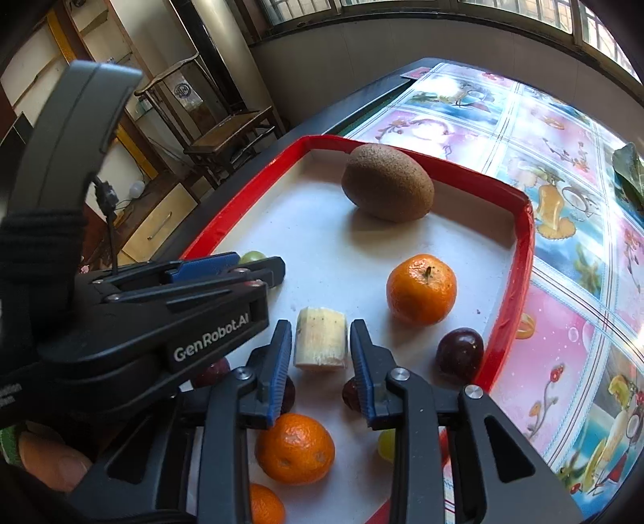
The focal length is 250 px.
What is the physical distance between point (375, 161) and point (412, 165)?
0.077 ft

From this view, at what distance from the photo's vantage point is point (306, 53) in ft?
3.539

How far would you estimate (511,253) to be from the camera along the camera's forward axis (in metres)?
0.121

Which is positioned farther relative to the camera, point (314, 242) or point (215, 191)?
point (215, 191)

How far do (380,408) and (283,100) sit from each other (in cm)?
196.2

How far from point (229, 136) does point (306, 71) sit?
71.9 cm

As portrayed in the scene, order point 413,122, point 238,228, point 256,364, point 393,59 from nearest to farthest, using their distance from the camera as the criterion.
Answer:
point 256,364 < point 238,228 < point 413,122 < point 393,59

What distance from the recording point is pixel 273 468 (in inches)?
3.02

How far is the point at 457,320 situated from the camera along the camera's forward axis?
0.118m

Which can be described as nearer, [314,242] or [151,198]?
[314,242]

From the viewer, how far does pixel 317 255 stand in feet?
0.546

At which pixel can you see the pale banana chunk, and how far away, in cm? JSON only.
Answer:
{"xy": [320, 337], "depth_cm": 11.0}

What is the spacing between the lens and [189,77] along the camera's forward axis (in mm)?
978

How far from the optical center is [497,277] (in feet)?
0.398

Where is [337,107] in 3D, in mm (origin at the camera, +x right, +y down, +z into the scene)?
(25, -214, 287)

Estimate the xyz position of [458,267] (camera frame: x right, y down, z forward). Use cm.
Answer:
(8.4, 0.1, 13.3)

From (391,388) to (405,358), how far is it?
4.9cm

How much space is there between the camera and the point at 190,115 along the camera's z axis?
1.093 m
